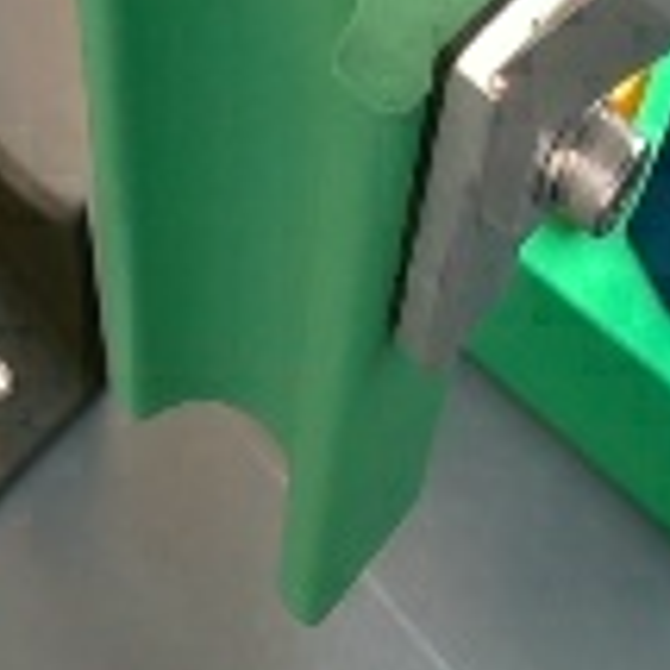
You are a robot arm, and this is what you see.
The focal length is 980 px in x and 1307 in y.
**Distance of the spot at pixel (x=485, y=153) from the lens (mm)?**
Roughly 111 millimeters.

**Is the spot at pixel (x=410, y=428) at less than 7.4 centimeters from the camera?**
No.

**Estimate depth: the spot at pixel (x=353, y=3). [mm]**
Roughly 129 millimeters.

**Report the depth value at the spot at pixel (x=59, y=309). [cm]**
Roughly 32.7 centimeters.

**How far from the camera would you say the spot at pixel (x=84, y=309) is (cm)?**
Roughly 31.3 centimeters.

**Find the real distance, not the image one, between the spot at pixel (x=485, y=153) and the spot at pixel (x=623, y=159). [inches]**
Roughly 0.6 inches.

